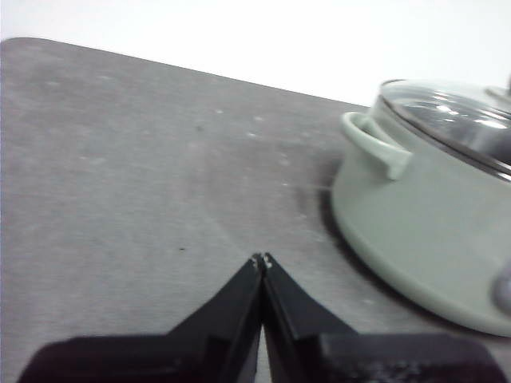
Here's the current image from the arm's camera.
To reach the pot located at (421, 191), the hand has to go right.
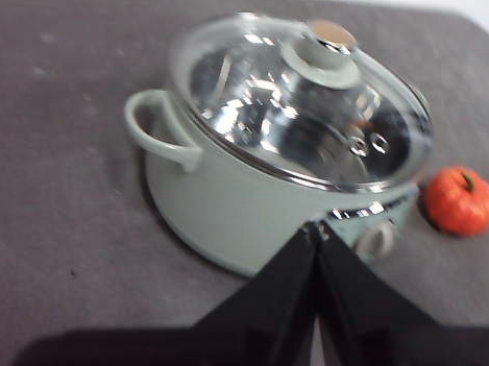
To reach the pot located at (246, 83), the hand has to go left.
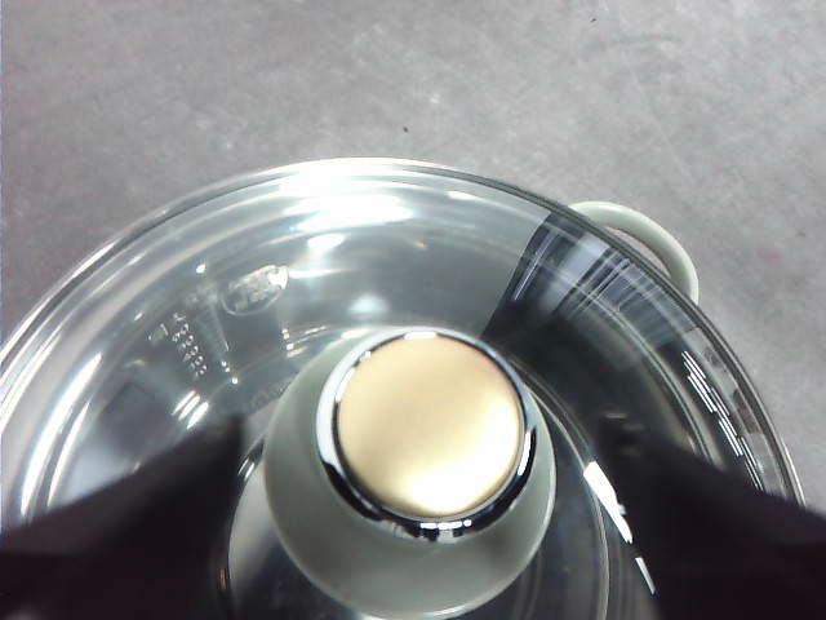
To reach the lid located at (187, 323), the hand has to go left.
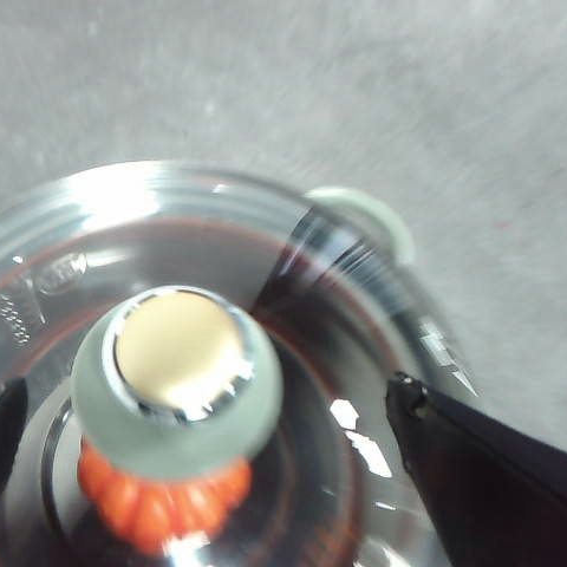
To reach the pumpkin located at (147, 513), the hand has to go left.
